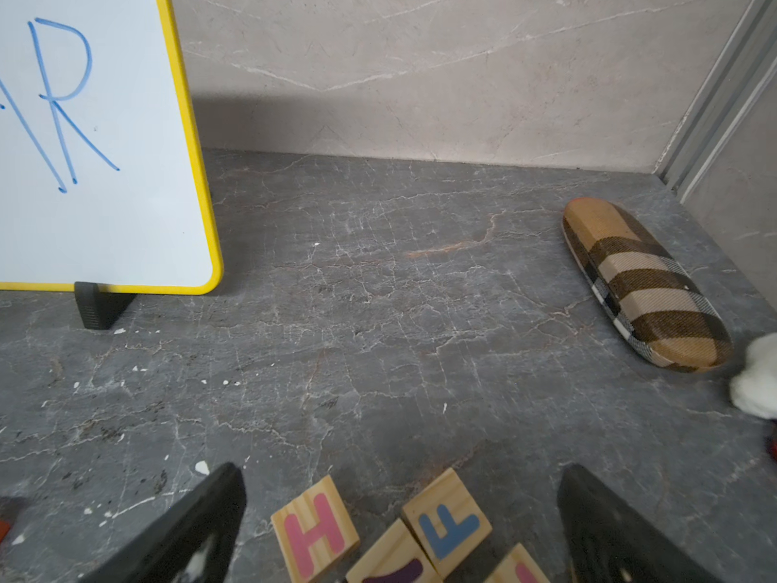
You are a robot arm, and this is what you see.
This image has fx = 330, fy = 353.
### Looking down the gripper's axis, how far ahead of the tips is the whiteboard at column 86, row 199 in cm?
Approx. 14.1 cm.

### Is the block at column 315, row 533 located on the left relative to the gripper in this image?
Yes.

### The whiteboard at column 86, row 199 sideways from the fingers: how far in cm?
Left by 20.2 cm.

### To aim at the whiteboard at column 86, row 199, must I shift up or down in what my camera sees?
Up.

